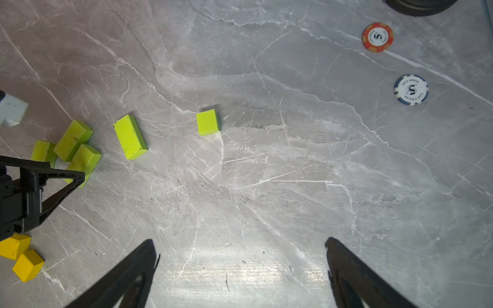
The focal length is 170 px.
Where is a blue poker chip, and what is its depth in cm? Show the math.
Pixel: (411, 89)
Opposite edges: (405, 104), (417, 75)
Apparent span = √((417 - 405)² + (104 - 75)²) = 31 px
Physical span ≈ 4.1 cm
Depth = focal length · physical span / apparent span = 170 · 4.1 / 31 = 22.5 cm
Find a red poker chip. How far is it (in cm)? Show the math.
Pixel: (378, 36)
Opposite edges: (377, 22), (377, 52)
Apparent span = 52 - 22 = 30 px
Physical span ≈ 4.2 cm
Depth = focal length · physical span / apparent span = 170 · 4.2 / 30 = 23.8 cm
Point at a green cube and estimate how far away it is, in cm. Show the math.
Pixel: (208, 122)
Opposite edges: (204, 111), (210, 134)
Apparent span = √((210 - 204)² + (134 - 111)²) = 24 px
Physical span ≈ 3.4 cm
Depth = focal length · physical span / apparent span = 170 · 3.4 / 24 = 24.1 cm
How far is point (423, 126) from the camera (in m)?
0.23
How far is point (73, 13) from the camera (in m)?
0.33
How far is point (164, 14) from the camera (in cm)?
30.2
